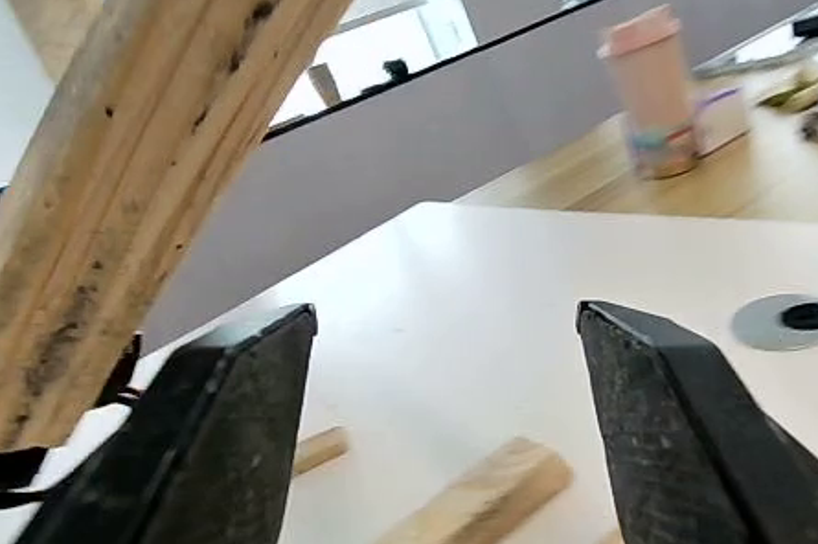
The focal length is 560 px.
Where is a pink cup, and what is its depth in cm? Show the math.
Position in the image: (640, 48)
Edge pixels: (633, 20), (683, 169)
Size in pixels = √((683 - 633)² + (169 - 20)²) = 157 px
Real size ≈ 17.8 cm
Distance = focal length × real size / size in pixels = 560 × 17.8 / 157 = 63.5 cm
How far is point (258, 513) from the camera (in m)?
0.075
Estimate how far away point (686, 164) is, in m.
0.666
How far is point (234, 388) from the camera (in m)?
0.069
